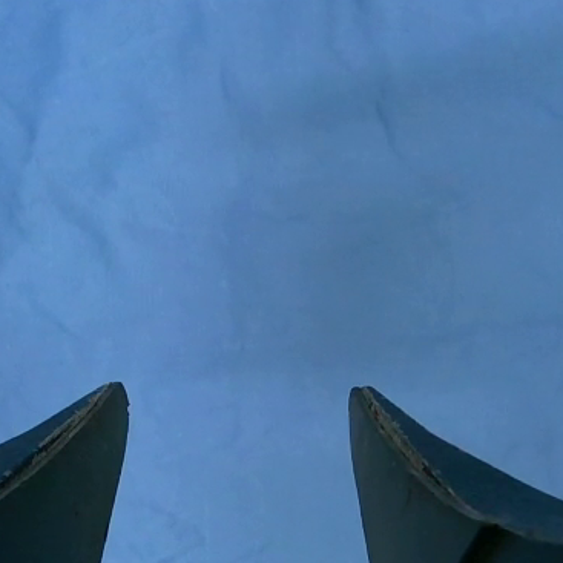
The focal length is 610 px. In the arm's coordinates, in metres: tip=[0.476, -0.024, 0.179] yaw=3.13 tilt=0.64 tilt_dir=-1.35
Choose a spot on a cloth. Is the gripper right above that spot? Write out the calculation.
Cloth: pixel (247, 186)
Where the gripper would land: (306, 279)
Gap right in the image ≈ -0.030 m
Gap up in the image ≈ 0.045 m
Image right, in the arm's axes = (cos(yaw), sin(yaw)) = (cos(3.13), sin(3.13)) = (-1.000, 0.012)
Image up, in the arm's axes = (-sin(yaw), cos(yaw)) = (-0.012, -1.000)
Move = gap right * image right + gap up * image up = -0.030 * (-1.000, 0.012) + 0.045 * (-0.012, -1.000) = (0.029, -0.045) m
New position = tip + move = (0.476, -0.024) + (0.029, -0.045) = (0.505, -0.069) m
Length of the move = sqrt(0.029^2 + (-0.045)^2) = 0.054 m
Lined up (within 0.02 m)? 0.054 >= 0.02, so no
